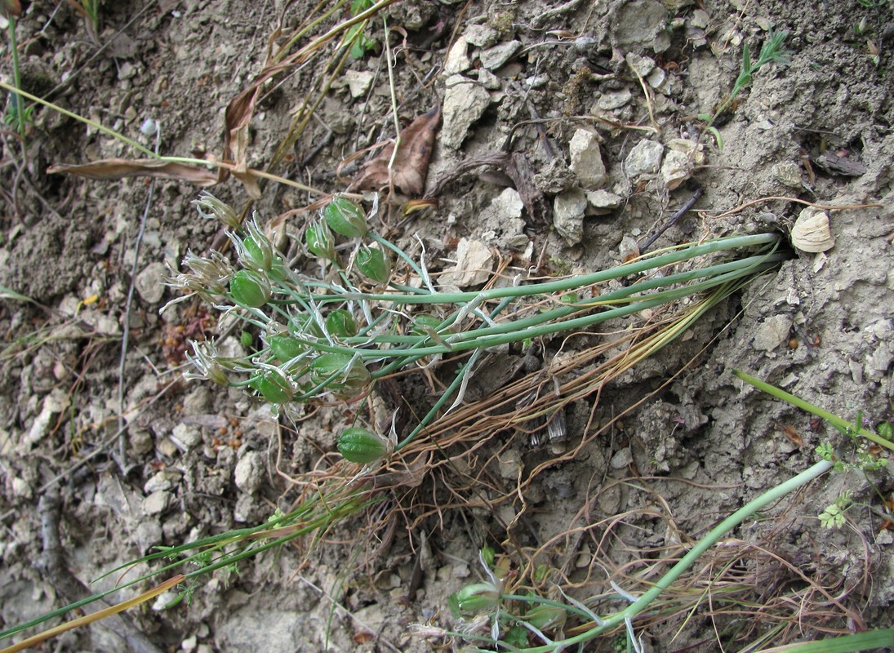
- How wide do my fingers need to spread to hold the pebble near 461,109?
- It's about 10 millimetres across.
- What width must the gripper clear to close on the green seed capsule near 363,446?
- Somewhere near 8 millimetres.
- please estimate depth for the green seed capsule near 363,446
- Close to 187 millimetres.
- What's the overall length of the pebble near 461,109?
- That's around 19 millimetres.
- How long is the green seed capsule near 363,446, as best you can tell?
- My estimate is 12 millimetres.
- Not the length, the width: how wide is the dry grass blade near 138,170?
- About 5 millimetres across.
